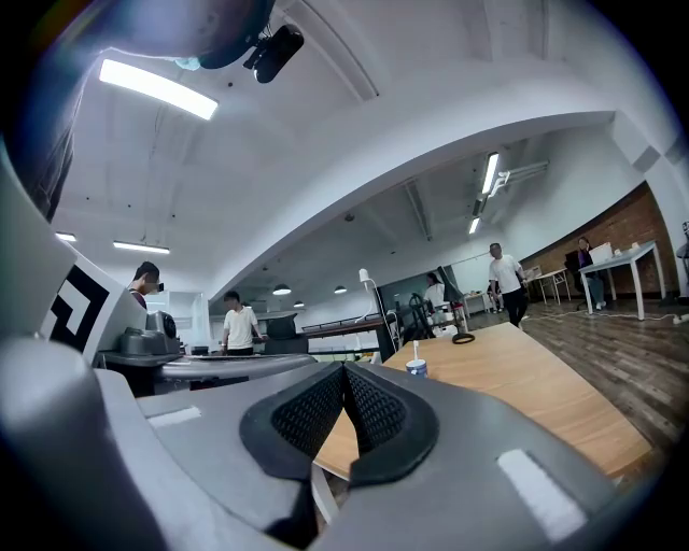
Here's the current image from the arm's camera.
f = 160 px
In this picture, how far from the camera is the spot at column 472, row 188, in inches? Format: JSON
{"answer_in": 125.7}
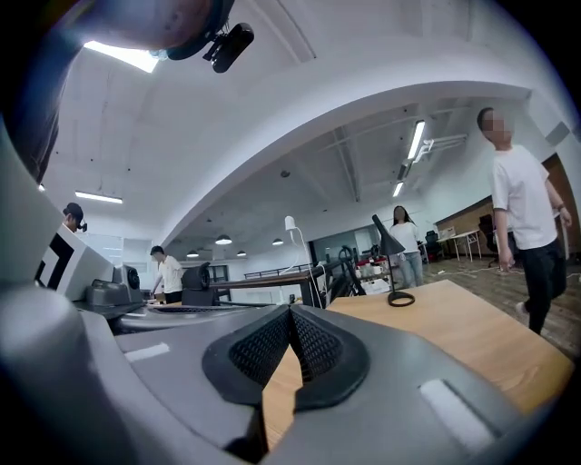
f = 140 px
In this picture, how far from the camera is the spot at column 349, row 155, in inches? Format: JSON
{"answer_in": 115.2}
